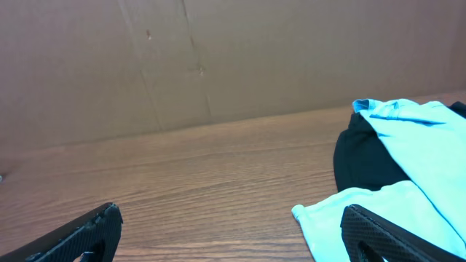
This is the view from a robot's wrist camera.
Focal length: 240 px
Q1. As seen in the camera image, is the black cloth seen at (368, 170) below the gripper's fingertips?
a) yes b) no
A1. b)

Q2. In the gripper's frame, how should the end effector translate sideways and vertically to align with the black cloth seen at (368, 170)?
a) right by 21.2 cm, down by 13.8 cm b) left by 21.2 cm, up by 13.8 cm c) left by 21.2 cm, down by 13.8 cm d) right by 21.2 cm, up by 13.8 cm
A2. a)

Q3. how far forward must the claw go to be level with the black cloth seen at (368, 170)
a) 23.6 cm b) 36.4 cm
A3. a)

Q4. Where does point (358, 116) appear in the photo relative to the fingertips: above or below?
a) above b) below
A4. a)

